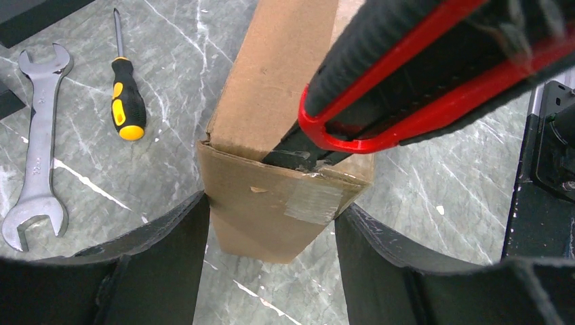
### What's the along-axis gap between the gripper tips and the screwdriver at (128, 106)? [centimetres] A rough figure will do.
13

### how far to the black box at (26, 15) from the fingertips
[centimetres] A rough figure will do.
37

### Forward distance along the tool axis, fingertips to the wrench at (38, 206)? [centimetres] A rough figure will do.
4

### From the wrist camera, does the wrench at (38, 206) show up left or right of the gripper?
left

